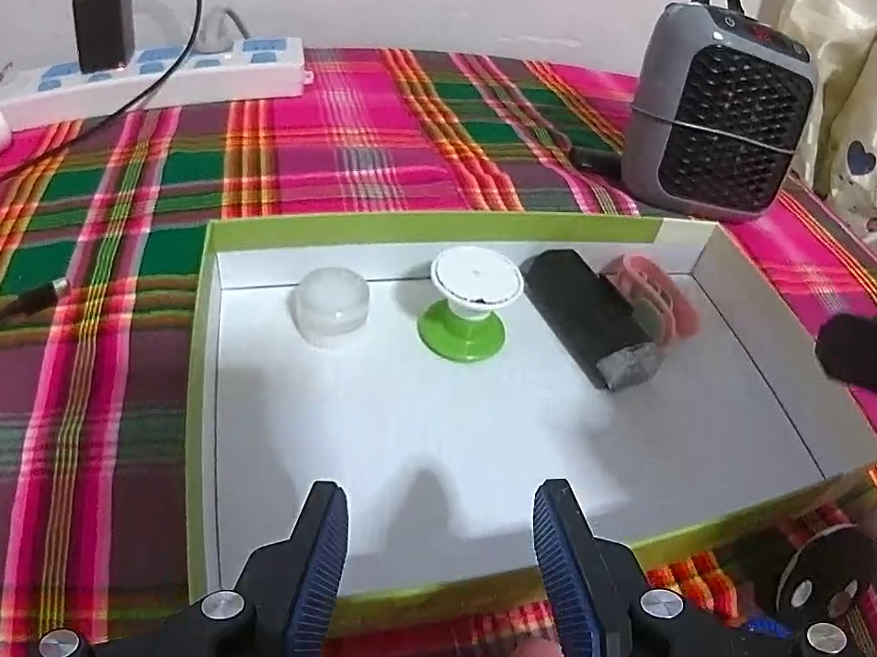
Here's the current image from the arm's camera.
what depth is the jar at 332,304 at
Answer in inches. 7.8 in
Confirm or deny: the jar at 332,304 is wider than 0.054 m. no
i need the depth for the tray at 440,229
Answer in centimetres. 22.4 cm
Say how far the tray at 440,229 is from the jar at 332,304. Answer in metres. 0.056 m
